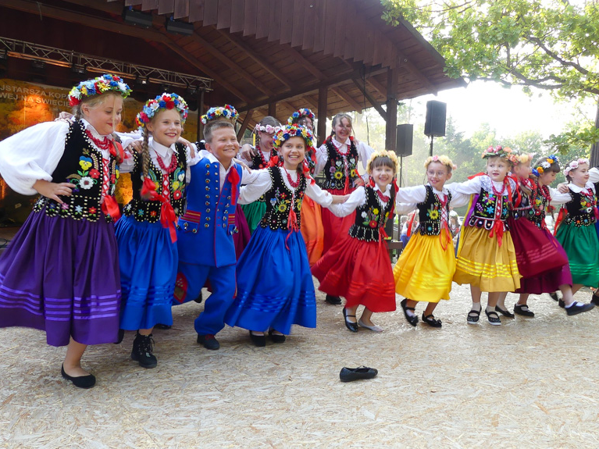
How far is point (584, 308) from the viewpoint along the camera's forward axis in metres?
4.40

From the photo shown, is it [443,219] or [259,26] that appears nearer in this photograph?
[443,219]

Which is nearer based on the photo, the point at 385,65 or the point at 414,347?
the point at 414,347

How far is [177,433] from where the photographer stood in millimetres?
2106

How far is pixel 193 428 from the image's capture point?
2.16 m

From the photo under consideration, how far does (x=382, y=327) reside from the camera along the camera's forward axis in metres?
4.13

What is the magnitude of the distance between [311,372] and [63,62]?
9.25 metres

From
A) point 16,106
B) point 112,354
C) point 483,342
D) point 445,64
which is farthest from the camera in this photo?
point 16,106

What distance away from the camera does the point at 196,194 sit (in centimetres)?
322

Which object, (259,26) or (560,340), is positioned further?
(259,26)

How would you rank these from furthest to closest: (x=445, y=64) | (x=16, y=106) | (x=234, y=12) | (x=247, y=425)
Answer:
(x=16, y=106) → (x=445, y=64) → (x=234, y=12) → (x=247, y=425)

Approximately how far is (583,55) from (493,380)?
7.48 meters

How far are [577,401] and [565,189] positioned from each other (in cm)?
312

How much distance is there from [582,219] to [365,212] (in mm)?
2768

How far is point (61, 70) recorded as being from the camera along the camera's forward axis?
422 inches

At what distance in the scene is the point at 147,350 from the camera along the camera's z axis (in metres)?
2.96

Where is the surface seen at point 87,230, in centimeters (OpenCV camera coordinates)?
(-116, 3, 260)

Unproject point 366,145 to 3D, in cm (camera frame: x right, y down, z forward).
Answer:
(76, -89, 533)

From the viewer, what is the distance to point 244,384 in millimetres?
2700

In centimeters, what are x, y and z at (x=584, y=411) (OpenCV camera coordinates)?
(151, 99, 250)

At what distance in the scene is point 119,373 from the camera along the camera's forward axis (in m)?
2.80

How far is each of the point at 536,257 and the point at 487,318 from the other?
2.41 ft

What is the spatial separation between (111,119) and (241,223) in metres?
1.80
